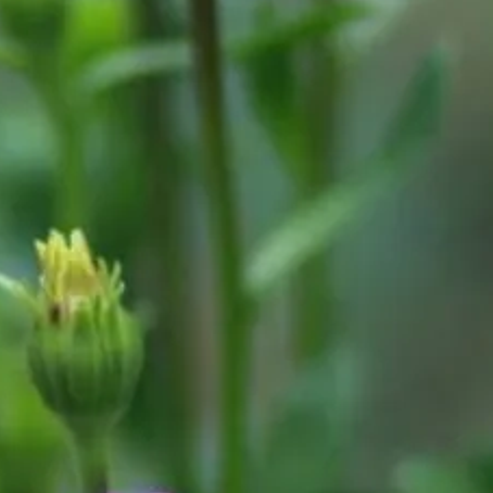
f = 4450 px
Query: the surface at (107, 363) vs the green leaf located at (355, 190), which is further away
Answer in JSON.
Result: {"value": "green leaf located at (355, 190)"}
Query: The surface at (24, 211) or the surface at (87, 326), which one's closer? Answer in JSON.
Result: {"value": "surface at (87, 326)"}
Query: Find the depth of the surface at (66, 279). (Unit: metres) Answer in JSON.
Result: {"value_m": 0.460}
